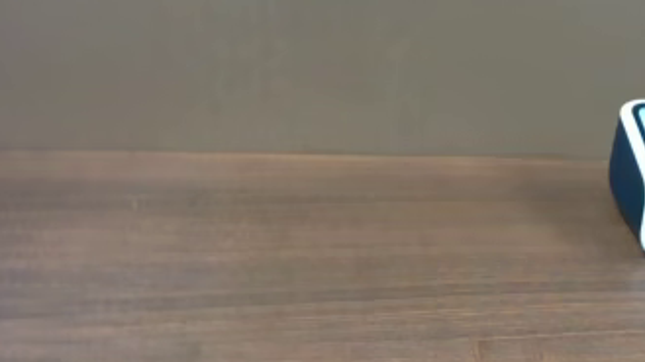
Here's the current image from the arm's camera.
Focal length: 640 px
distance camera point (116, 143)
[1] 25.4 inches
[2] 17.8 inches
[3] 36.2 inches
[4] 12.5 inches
1
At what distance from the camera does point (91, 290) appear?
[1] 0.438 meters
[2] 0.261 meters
1
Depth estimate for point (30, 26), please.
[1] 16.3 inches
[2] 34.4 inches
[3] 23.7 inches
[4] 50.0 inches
3
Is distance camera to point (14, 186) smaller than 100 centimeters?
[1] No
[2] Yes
2
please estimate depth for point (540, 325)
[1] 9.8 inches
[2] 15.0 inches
2
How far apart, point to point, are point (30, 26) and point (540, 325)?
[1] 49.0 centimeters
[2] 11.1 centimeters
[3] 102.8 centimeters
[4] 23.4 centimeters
1
